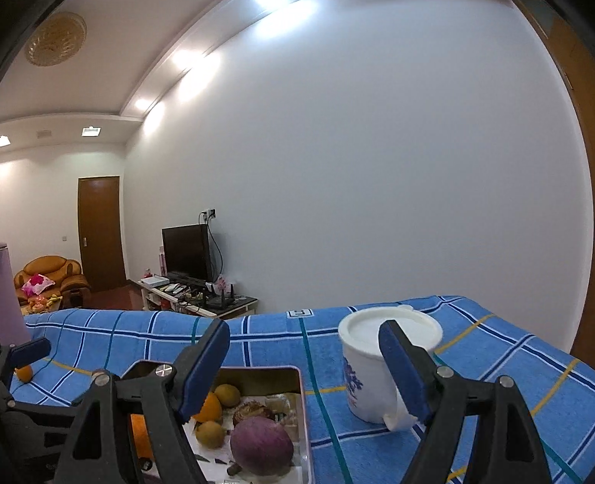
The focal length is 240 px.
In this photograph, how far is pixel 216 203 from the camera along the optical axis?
5.811ft

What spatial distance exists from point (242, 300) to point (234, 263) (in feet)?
0.926

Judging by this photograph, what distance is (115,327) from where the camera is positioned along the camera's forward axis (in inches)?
11.31

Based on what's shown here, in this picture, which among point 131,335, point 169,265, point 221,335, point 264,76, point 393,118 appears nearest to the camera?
point 221,335

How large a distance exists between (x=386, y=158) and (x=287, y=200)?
621mm

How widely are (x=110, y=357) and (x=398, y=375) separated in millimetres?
391

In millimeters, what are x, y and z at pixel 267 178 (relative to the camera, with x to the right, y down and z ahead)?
(-188, -404, 1460)

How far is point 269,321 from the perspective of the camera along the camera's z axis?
31.7 centimetres

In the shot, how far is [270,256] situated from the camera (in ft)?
4.918

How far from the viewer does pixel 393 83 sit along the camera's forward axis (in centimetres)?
94.7

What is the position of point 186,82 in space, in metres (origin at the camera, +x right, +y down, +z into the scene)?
(-1.289, -1.873, 2.056)

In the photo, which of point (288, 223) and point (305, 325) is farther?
point (288, 223)

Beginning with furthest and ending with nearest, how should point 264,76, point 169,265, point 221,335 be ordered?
point 169,265
point 264,76
point 221,335

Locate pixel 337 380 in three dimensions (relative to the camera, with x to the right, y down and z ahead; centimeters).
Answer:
(4.8, 16.9, 25.1)

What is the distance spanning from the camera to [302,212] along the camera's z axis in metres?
1.334

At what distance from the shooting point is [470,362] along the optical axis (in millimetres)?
193

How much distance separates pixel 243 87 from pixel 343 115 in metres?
0.942

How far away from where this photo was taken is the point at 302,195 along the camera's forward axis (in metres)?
1.329

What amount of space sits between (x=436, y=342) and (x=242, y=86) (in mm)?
1992

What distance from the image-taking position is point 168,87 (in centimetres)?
230.6

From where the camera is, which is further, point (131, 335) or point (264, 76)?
point (264, 76)

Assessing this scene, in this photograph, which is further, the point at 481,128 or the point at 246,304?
the point at 246,304

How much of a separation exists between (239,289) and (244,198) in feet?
2.174
